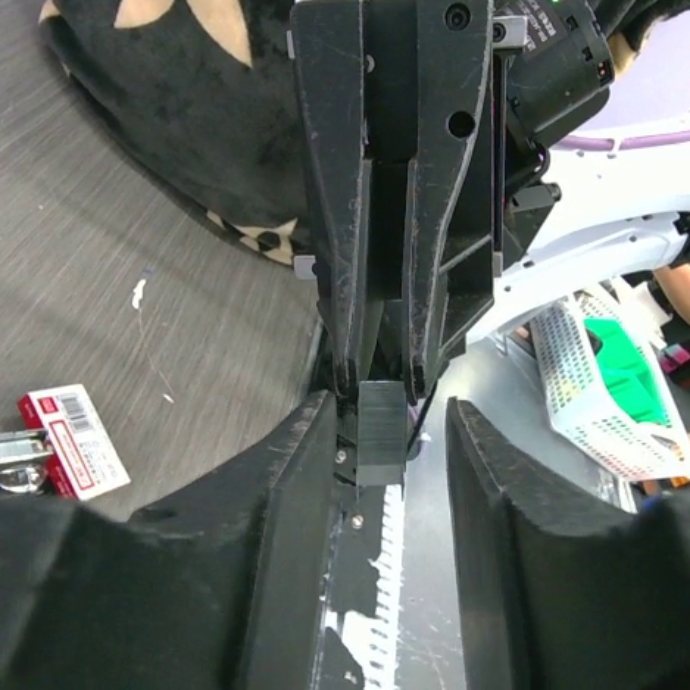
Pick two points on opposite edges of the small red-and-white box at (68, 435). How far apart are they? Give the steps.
True size: about 6.7 cm
Opposite edges: (46, 391), (98, 495)
Apparent size = sqrt((98 - 46)^2 + (495 - 391)^2) = 116 px
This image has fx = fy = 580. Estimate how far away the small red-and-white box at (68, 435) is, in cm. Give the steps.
Distance from the camera = focal length * true size / apparent size = 580 * 6.7 / 116 = 33.5 cm
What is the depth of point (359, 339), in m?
0.15
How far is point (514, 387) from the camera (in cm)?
79.5
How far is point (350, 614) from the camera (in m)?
0.42
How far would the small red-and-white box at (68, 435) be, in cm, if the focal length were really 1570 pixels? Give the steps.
Distance from the camera = focal length * true size / apparent size = 1570 * 6.7 / 116 = 90.7 cm
